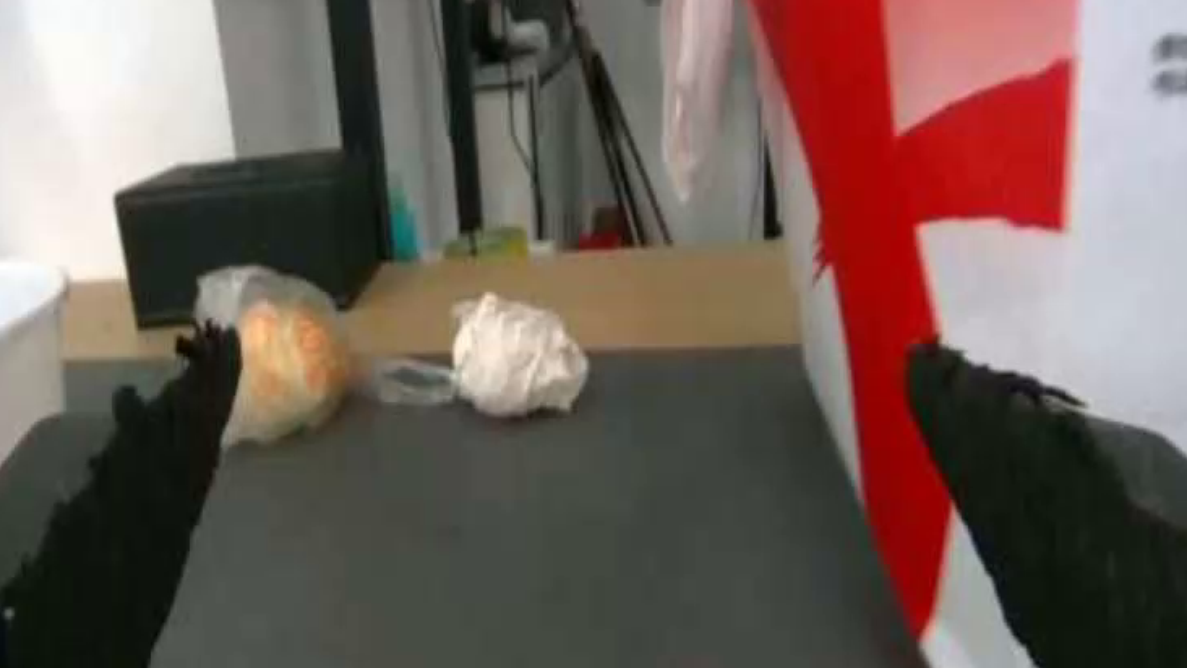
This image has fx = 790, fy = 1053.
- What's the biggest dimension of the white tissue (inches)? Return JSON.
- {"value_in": 3.2}
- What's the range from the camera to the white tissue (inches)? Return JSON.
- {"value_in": 18.6}
